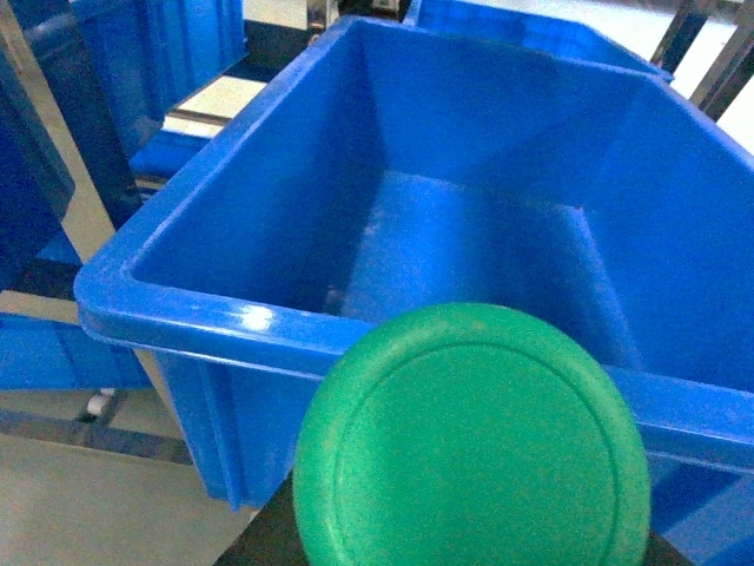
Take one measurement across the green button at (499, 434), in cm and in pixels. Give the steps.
Real span ≈ 5.0 cm
Opposite edges: (299, 434), (640, 434)
Apparent span = 640 - 299 = 341 px
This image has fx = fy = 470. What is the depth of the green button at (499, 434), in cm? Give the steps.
Depth = focal length · real span / apparent span = 470 · 5.0 / 341 = 6.9 cm
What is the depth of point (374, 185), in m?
0.584
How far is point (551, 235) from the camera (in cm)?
56.4
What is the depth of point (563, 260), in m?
0.530
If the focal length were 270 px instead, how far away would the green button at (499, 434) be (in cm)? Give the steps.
Depth = focal length · real span / apparent span = 270 · 5.0 / 341 = 4.0 cm
